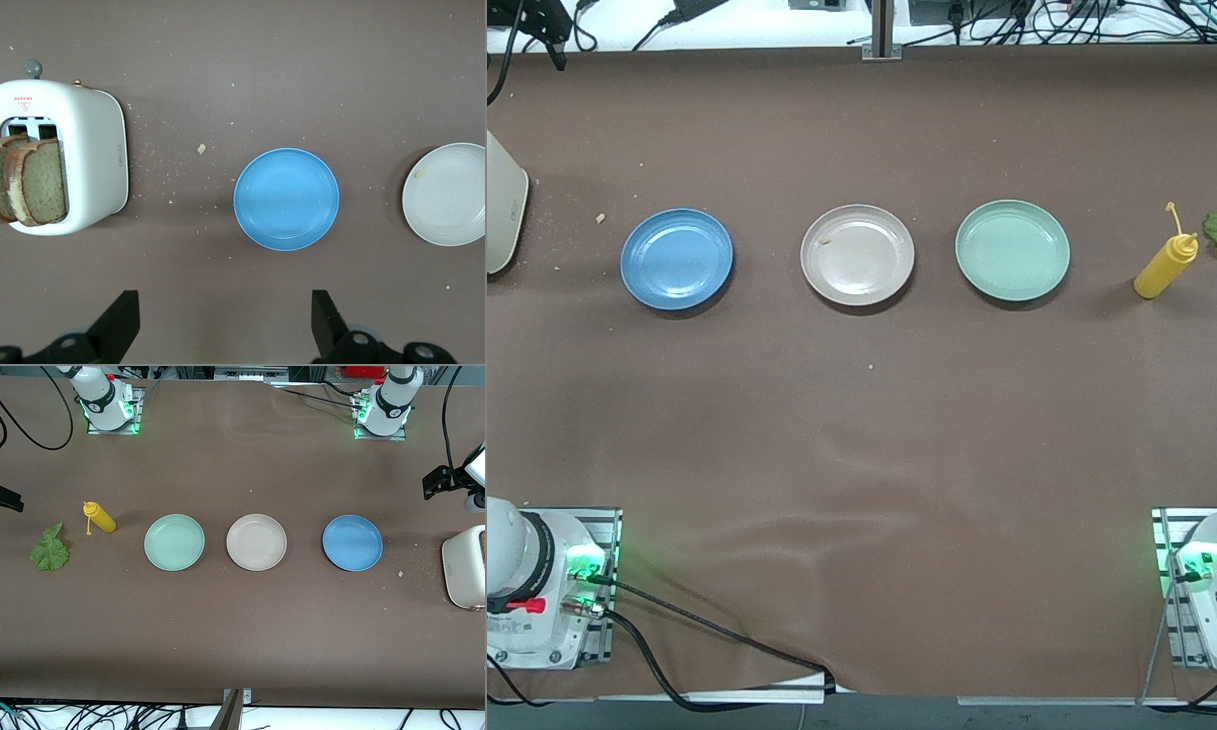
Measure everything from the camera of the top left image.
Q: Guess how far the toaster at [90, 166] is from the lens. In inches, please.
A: 16.9
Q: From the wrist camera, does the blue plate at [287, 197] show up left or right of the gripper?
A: right
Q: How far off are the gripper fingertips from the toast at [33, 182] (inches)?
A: 12.9
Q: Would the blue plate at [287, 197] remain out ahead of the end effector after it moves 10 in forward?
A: yes
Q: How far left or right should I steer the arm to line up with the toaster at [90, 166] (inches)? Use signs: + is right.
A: -8.5
